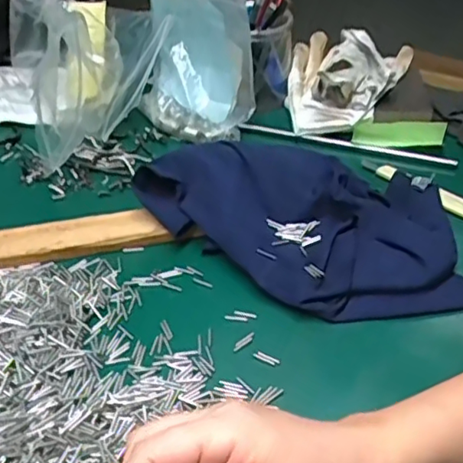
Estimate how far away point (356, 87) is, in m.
0.616
